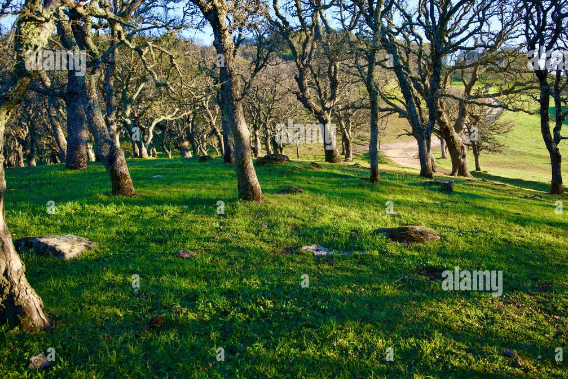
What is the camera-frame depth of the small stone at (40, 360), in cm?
452.9
